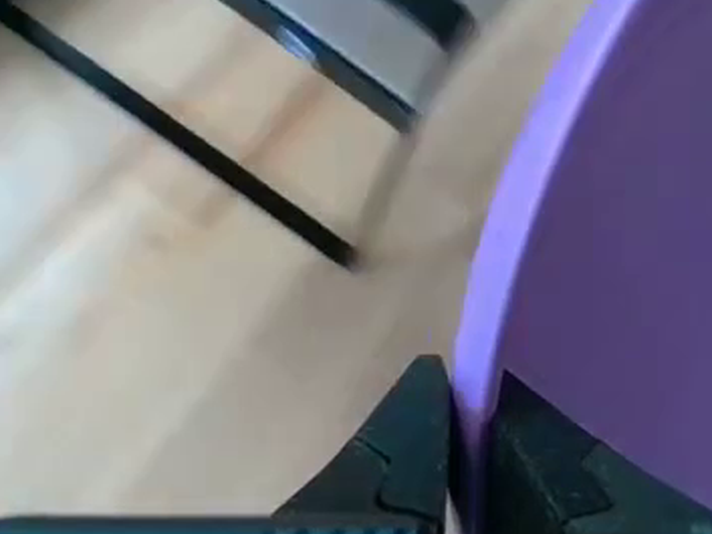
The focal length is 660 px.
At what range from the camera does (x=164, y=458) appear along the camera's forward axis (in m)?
0.266

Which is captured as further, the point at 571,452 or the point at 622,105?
the point at 622,105

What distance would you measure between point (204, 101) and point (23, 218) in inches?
3.83

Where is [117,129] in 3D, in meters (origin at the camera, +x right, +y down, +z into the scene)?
(-0.109, -0.063, 0.311)

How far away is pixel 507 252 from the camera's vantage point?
0.084m

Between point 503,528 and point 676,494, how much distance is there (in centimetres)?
2.3

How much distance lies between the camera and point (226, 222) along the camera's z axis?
0.997 feet

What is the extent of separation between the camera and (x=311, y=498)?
0.063 m

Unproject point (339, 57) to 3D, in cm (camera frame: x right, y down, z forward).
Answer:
(-0.4, -5.3, 16.8)

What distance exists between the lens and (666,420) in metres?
0.131

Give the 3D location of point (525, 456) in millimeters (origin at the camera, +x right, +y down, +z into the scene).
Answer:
(19, 21, 70)

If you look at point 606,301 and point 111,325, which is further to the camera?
point 111,325

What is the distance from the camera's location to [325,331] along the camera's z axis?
0.965ft

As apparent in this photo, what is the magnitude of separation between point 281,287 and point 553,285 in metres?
0.201

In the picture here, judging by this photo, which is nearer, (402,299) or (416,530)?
(416,530)

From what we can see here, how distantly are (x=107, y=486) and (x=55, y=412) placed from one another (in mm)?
36

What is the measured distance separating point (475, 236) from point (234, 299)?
0.392 feet

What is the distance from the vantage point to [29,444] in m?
0.261

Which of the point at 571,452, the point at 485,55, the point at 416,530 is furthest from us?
the point at 485,55

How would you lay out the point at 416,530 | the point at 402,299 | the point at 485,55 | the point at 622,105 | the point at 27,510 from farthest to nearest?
the point at 485,55
the point at 402,299
the point at 27,510
the point at 622,105
the point at 416,530

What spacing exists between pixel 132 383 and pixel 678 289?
0.219 meters

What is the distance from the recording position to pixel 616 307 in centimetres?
11.8

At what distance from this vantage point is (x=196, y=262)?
29.5 centimetres
